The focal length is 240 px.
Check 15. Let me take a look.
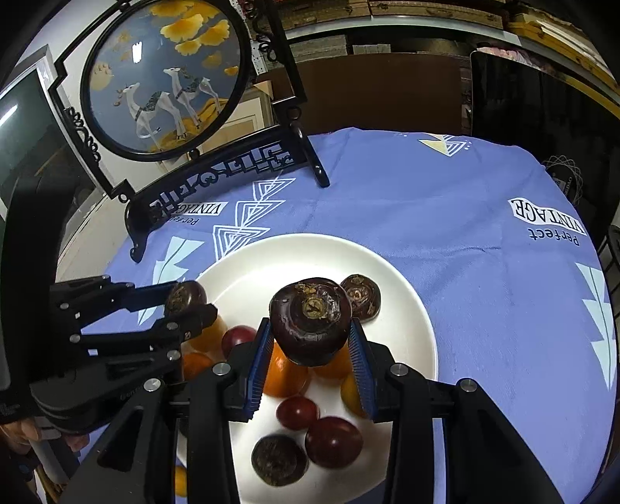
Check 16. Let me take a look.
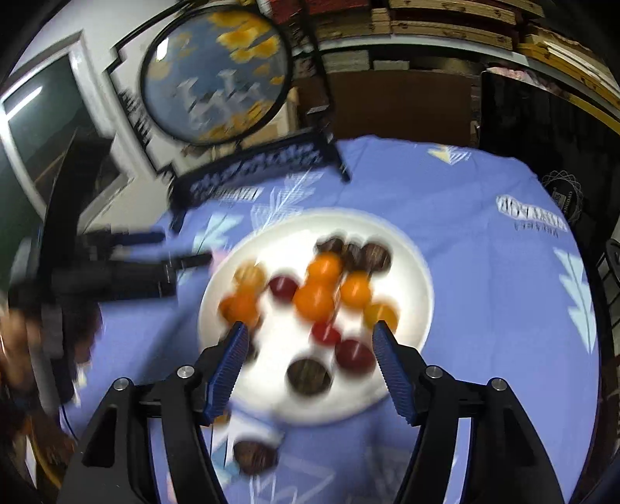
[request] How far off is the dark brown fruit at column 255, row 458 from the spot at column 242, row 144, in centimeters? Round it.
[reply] A straight line from the spot at column 242, row 144 to the dark brown fruit at column 255, row 458 would be 49 centimetres long.
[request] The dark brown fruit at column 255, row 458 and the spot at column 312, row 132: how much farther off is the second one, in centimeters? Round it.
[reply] The range offset of the spot at column 312, row 132 beyond the dark brown fruit at column 255, row 458 is 26 centimetres.
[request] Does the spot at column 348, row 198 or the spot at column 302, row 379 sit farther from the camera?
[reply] Measured from the camera, the farther of the spot at column 348, row 198 and the spot at column 302, row 379 is the spot at column 348, row 198.
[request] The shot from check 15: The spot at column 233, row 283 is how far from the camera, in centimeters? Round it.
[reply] The picture puts the spot at column 233, row 283 at a depth of 25 centimetres.
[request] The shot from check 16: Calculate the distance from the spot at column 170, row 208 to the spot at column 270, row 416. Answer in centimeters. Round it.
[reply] The spot at column 170, row 208 and the spot at column 270, row 416 sit about 45 centimetres from each other.
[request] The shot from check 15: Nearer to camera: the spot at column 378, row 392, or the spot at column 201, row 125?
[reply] Between the spot at column 378, row 392 and the spot at column 201, row 125, the one more in the foreground is the spot at column 378, row 392.
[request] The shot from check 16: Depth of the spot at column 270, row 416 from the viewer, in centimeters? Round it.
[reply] The spot at column 270, row 416 lies at roughly 20 centimetres from the camera.
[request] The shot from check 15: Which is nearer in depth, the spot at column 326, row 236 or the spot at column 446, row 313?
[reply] Of the two, the spot at column 326, row 236 and the spot at column 446, row 313, the one nearest the camera is the spot at column 446, row 313.
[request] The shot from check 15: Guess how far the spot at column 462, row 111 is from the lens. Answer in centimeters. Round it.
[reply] Seen from the camera, the spot at column 462, row 111 lies at a depth of 67 centimetres.
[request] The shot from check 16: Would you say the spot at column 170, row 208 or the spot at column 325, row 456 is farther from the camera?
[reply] Of the pair the spot at column 170, row 208 and the spot at column 325, row 456, the one farther out is the spot at column 170, row 208.
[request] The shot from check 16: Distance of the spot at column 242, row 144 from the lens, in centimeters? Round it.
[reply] Seen from the camera, the spot at column 242, row 144 lies at a depth of 42 centimetres.
